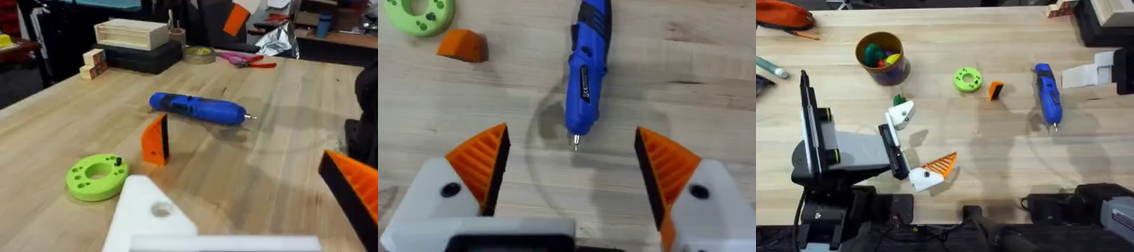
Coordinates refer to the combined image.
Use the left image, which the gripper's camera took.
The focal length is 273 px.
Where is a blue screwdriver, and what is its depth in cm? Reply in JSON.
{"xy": [197, 107], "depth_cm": 54.2}
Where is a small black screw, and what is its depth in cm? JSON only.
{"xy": [118, 159], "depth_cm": 41.0}
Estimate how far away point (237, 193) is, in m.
0.39
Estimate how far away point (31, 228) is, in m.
0.34
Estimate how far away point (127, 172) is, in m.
0.41
